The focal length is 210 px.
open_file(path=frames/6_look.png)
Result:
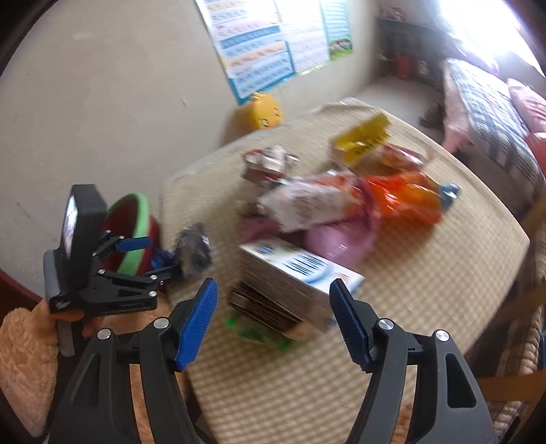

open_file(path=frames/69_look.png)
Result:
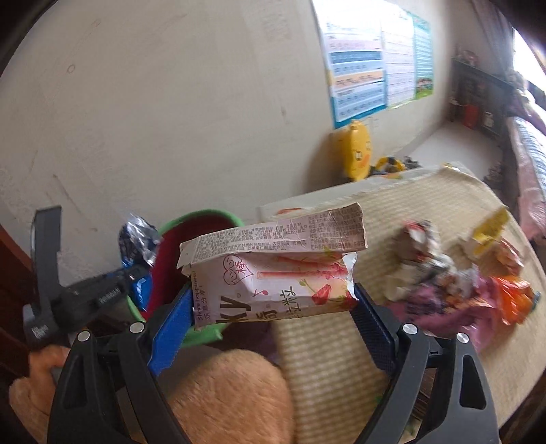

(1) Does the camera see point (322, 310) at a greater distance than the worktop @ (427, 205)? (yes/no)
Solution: No
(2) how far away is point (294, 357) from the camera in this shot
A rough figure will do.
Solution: About 216 millimetres
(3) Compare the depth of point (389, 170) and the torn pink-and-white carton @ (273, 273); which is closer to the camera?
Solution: The torn pink-and-white carton @ (273, 273)
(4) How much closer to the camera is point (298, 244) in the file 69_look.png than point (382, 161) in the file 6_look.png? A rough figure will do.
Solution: 171 millimetres
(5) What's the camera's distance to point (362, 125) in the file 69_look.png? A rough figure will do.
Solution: About 649 millimetres
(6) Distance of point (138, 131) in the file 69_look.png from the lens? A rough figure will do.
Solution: About 347 millimetres
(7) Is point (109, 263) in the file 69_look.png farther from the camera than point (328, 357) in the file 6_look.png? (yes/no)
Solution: Yes
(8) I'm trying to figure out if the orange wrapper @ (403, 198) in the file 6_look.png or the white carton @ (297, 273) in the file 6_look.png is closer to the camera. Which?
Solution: The white carton
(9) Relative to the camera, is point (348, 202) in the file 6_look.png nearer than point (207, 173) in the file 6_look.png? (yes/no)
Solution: Yes
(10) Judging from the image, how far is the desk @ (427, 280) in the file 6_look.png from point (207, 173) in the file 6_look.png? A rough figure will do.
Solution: About 409 millimetres
